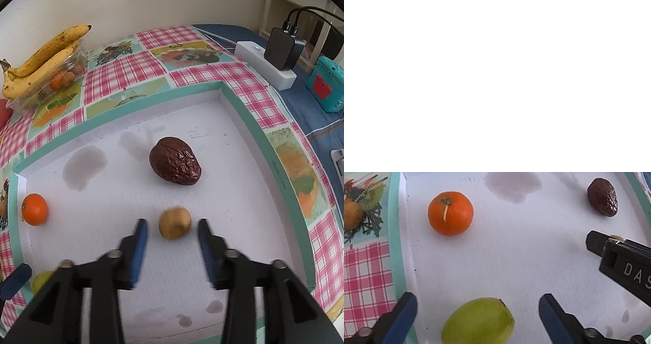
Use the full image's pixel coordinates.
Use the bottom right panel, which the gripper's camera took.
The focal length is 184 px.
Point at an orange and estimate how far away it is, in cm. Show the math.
Position in the image: (451, 213)
Edges: (427, 214), (474, 214)
Span in the image = 474 - 427 = 47 px
Real span ≈ 3.6 cm
Distance = focal length × real span / span in the image = 184 × 3.6 / 47 = 14.1 cm
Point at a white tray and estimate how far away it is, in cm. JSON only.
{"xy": [533, 261], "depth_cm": 15.4}
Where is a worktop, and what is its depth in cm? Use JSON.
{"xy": [353, 267], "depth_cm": 14.5}
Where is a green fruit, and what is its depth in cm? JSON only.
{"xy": [477, 328], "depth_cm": 10.3}
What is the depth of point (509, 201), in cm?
17.1
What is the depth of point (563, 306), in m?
0.142
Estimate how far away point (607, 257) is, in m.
0.085
